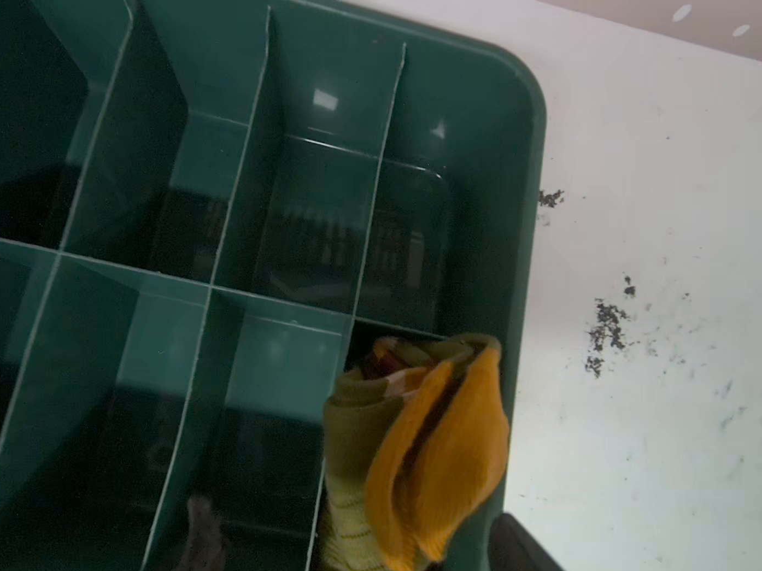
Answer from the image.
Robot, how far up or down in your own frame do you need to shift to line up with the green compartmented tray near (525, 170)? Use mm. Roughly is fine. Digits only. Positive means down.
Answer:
-72
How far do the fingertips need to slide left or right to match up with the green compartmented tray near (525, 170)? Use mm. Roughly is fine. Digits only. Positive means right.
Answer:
72
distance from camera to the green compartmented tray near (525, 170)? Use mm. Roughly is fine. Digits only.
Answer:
154
